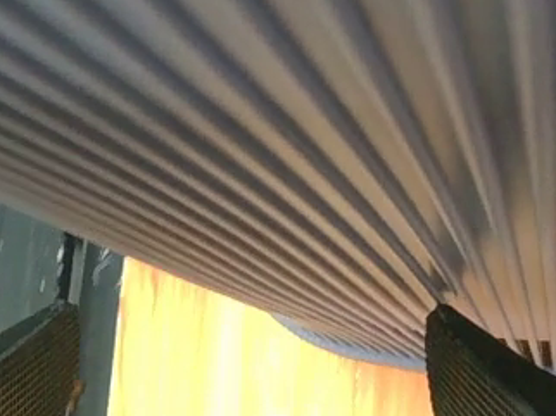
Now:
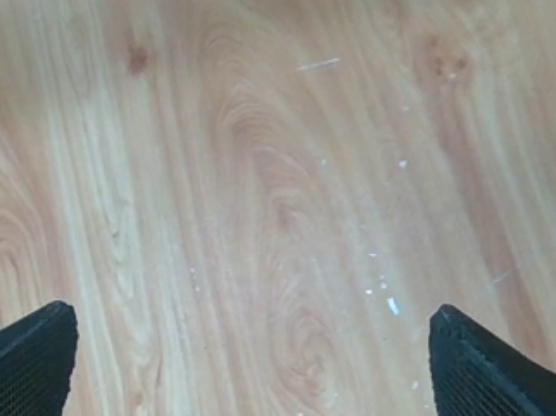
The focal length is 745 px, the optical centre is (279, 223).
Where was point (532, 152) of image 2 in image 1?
out of view
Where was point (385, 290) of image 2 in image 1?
out of view
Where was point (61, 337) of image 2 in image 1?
on the gripper
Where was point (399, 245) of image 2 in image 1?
out of view
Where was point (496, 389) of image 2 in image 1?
on the gripper
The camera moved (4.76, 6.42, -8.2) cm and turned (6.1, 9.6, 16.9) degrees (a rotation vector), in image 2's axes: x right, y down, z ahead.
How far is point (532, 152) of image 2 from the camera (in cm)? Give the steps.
In image 1: out of view, so can't triangulate
Depth by eye ≈ 35.4 cm
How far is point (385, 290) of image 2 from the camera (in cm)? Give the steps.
In image 1: out of view, so can't triangulate
Depth by eye ≈ 35.8 cm
